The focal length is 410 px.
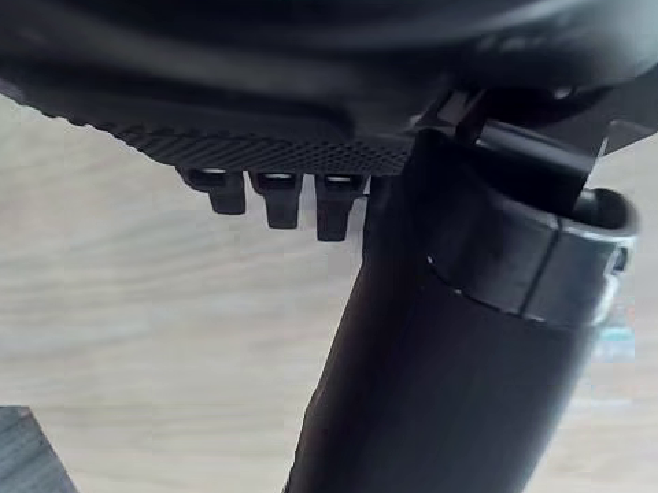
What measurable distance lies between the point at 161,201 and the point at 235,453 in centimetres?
18.7

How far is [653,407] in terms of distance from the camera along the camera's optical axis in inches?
7.89

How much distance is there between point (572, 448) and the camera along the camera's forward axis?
0.224 meters

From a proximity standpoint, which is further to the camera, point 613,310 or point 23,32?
point 613,310

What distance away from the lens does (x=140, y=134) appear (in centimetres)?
7.6

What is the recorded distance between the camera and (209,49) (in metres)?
0.048

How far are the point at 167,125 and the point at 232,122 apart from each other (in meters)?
0.011

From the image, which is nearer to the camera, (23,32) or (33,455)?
(23,32)

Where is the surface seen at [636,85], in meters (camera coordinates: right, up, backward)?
(0.043, 0.023, -0.059)

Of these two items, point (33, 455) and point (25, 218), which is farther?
point (33, 455)

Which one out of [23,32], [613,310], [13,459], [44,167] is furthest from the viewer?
[13,459]

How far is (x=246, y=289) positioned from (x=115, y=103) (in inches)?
8.03

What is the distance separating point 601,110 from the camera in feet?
0.185

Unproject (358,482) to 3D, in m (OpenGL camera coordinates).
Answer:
(0.004, -0.035, -0.057)

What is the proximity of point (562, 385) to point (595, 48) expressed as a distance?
4.1 centimetres

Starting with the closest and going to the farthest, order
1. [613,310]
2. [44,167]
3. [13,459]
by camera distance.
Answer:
[613,310], [44,167], [13,459]

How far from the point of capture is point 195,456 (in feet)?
1.055

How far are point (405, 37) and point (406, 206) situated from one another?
0.062 feet

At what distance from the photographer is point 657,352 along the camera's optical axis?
0.193 metres

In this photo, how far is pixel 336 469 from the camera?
59 millimetres

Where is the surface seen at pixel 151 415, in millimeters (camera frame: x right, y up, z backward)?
(-148, -141, -331)

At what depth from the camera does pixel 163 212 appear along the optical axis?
0.825 ft

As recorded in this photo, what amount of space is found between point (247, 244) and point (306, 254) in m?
0.034
